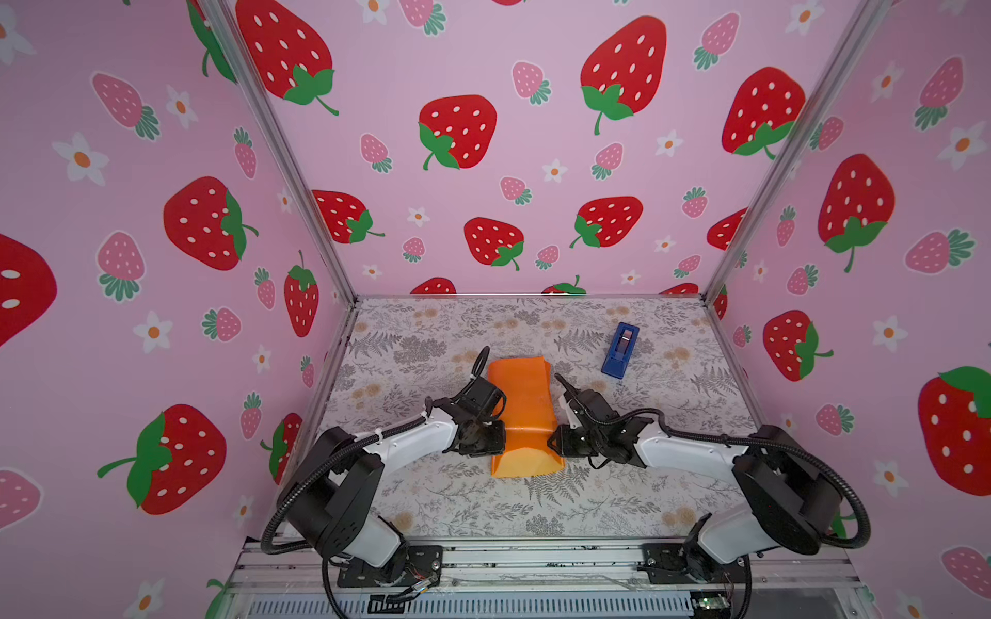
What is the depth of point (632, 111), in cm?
85.5
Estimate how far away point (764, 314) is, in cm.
95.2
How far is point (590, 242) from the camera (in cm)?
112.7
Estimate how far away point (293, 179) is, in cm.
92.3
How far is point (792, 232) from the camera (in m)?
0.92
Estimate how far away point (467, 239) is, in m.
1.12
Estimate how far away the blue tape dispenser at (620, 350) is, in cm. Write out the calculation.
Edges: (611, 376), (630, 324)
Actual span: about 15.9 cm
Span in the image = sqrt((630 - 611)^2 + (376 - 324)^2) = 55 px
Focal length: about 380 px
Distance = focal length * actual span / span in the image = 380 * 15.9 / 55 = 109.9 cm
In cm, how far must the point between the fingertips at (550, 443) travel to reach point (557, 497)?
11.7
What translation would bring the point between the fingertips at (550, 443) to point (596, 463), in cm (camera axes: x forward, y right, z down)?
-0.2, 10.8, 4.8
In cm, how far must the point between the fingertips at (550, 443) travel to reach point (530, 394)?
12.2
